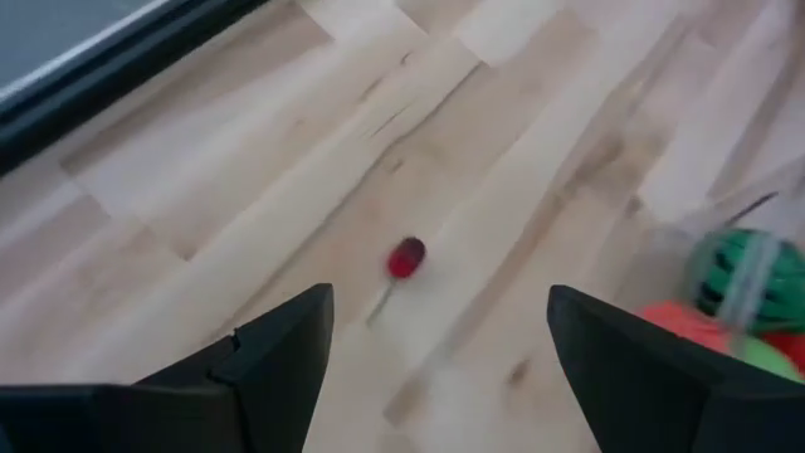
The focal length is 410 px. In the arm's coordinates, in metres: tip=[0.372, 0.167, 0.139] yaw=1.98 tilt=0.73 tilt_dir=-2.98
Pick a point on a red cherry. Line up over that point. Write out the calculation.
Red cherry: at (405, 257)
Spot straight below the gripper: (376, 343)
Gap right in the image ≈ 0.013 m
Gap up in the image ≈ 0.045 m
Image right, in the arm's axes = (cos(yaw), sin(yaw)) = (cos(1.98), sin(1.98)) = (-0.398, 0.917)
Image up, in the arm's axes = (-sin(yaw), cos(yaw)) = (-0.917, -0.398)
Move = gap right * image right + gap up * image up = 0.013 * (-0.398, 0.917) + 0.045 * (-0.917, -0.398) = (-0.046, -0.006) m
New position = tip + move = (0.372, 0.167) + (-0.046, -0.006) = (0.326, 0.161) m
Length of the move = sqrt((-0.046)^2 + (-0.006)^2) = 0.046 m
Already lined up (within 0.02 m)? 0.046 >= 0.02, so no
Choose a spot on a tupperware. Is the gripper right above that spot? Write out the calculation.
Tupperware: at (742, 290)
Spot straight below the gripper: (376, 343)
Gap right in the image ≈ 0.200 m
Gap up in the image ≈ 0.028 m
Image right, in the arm's axes = (cos(yaw), sin(yaw)) = (cos(1.98), sin(1.98)) = (-0.398, 0.917)
Image up, in the arm's axes = (-sin(yaw), cos(yaw)) = (-0.917, -0.398)
Move = gap right * image right + gap up * image up = 0.200 * (-0.398, 0.917) + 0.028 * (-0.917, -0.398) = (-0.105, 0.172) m
New position = tip + move = (0.372, 0.167) + (-0.105, 0.172) = (0.267, 0.339) m
Length of the move = sqrt((-0.105)^2 + 0.172^2) = 0.202 m
Lined up (within 0.02 m)? 0.202 >= 0.02, so no
